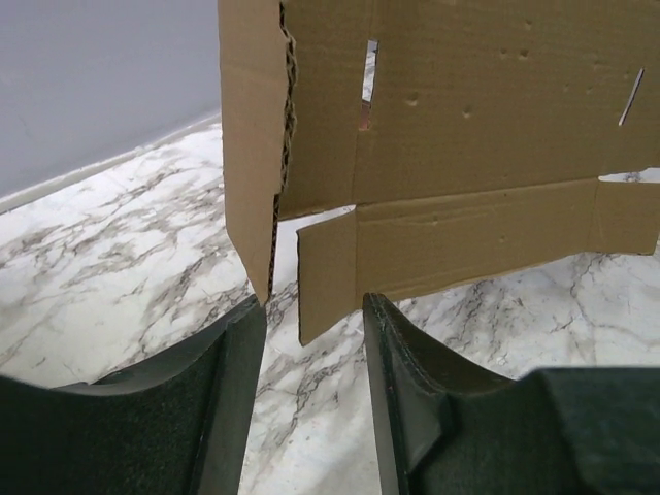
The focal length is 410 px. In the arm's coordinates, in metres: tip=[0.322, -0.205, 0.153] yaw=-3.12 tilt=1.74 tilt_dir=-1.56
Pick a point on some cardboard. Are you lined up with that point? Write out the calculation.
Cardboard: pixel (472, 159)
Going straight down, the gripper lands at: (329, 464)
Error right in the image ≈ 0.070 m
Error up in the image ≈ 0.062 m
Image right, in the arm's axes = (cos(yaw), sin(yaw)) = (cos(-3.12), sin(-3.12)) = (-1.000, -0.022)
Image up, in the arm's axes = (-sin(yaw), cos(yaw)) = (0.022, -1.000)
Move = error right * image right + error up * image up = 0.070 * (-1.000, -0.022) + 0.062 * (0.022, -1.000) = (-0.069, -0.064) m
Target = tip + move = (0.322, -0.205) + (-0.069, -0.064) = (0.253, -0.269) m
Length of the move = sqrt((-0.069)^2 + (-0.064)^2) = 0.094 m
Lined up (within 0.02 m)? 0.094 >= 0.02, so no
